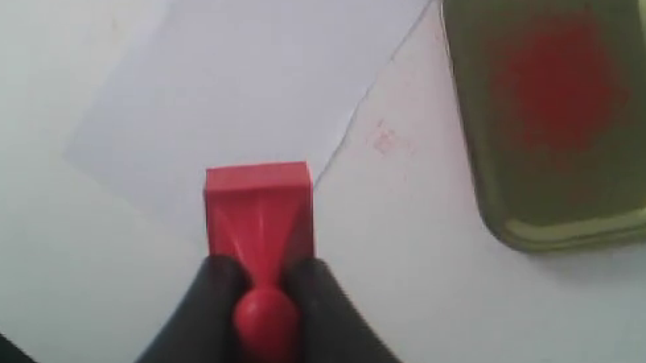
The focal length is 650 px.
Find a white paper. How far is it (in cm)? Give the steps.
Position in the image: (249, 61)
Endpoints: (160, 15), (345, 130)
Apparent span = √((345 − 160)² + (130 − 15)²) = 218 px
True span ≈ 9.7 cm
Depth = focal length × true span ÷ apparent span = 650 × 9.7 ÷ 218 = 28.9 cm
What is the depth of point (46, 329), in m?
0.32
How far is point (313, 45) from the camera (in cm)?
28.1
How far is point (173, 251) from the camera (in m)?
0.30
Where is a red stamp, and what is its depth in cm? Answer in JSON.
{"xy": [258, 213], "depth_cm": 11.4}
